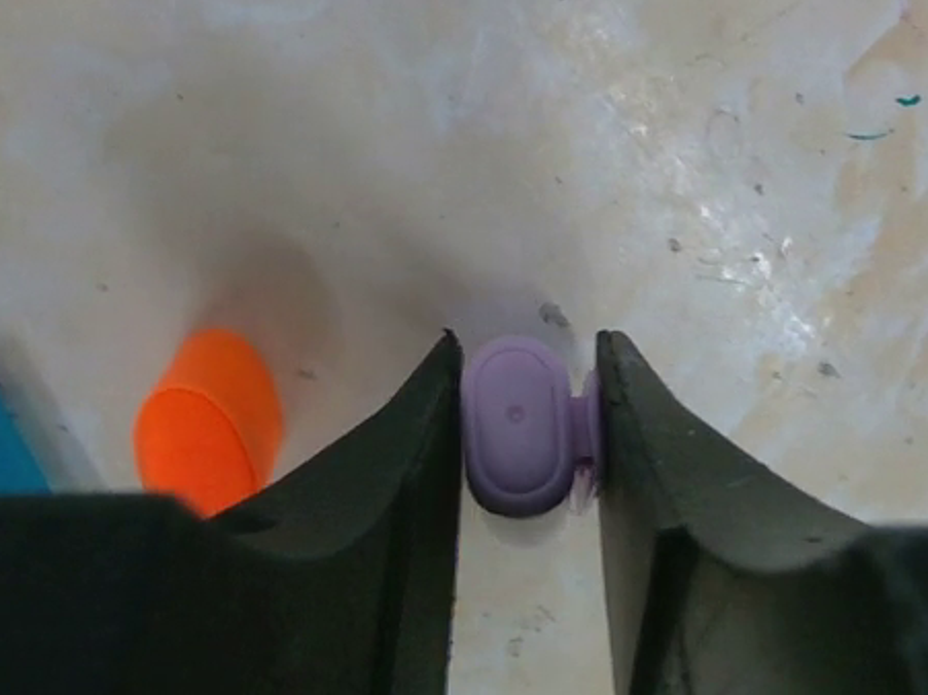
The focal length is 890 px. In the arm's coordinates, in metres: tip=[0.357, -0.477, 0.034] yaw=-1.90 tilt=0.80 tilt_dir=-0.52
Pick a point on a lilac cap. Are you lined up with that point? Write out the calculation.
Lilac cap: pixel (523, 441)
Spot straight below the gripper: (535, 353)
Offset right in the picture ~ -0.009 m
Offset up in the picture ~ -0.003 m
Picture right, in the arm's axes = (cos(yaw), sin(yaw)) = (cos(-1.90), sin(-1.90)) = (-0.323, -0.946)
Picture up, in the arm's axes = (-sin(yaw), cos(yaw)) = (0.946, -0.323)
Move = offset right * picture right + offset up * picture up = -0.009 * (-0.323, -0.946) + (-0.003) * (0.946, -0.323) = (0.000, 0.009) m
New position = tip + move = (0.357, -0.477) + (0.000, 0.009) = (0.357, -0.468) m
Length of the move = sqrt(0.000**2 + 0.009**2) = 0.009 m
Lined up (within 0.02 m)? 0.009 < 0.02, so yes
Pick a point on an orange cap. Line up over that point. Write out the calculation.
Orange cap: pixel (208, 422)
Spot straight below the gripper: (535, 353)
Offset right in the picture ~ -0.049 m
Offset up in the picture ~ -0.004 m
Picture right, in the arm's axes = (cos(yaw), sin(yaw)) = (cos(-1.90), sin(-1.90)) = (-0.323, -0.946)
Picture up, in the arm's axes = (-sin(yaw), cos(yaw)) = (0.946, -0.323)
Move = offset right * picture right + offset up * picture up = -0.049 * (-0.323, -0.946) + (-0.004) * (0.946, -0.323) = (0.012, 0.048) m
New position = tip + move = (0.357, -0.477) + (0.012, 0.048) = (0.369, -0.429) m
Length of the move = sqrt(0.012**2 + 0.048**2) = 0.049 m
Already lined up (within 0.02 m)? 0.049 >= 0.02, so no
